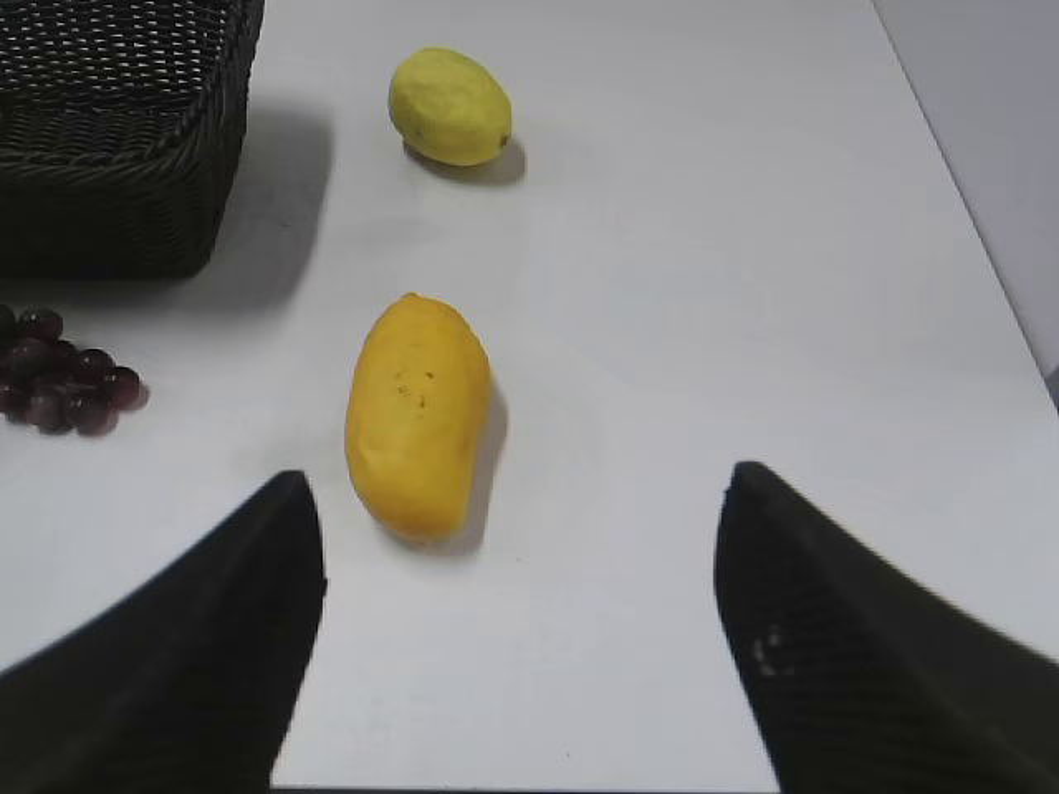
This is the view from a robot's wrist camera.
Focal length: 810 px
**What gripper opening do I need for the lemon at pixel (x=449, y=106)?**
7.5 centimeters wide.

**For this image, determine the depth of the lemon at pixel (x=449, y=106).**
Estimated at 46.5 centimeters.

